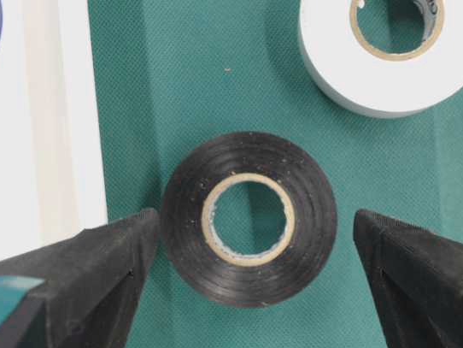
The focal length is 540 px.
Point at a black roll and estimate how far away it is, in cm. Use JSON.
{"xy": [265, 284], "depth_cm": 21.4}
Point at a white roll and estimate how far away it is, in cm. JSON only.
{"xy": [375, 83], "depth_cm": 21.2}
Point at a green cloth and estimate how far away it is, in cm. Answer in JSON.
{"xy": [191, 72], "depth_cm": 23.3}
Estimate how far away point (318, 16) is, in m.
0.212
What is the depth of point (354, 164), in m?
0.231
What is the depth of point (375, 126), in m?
0.230
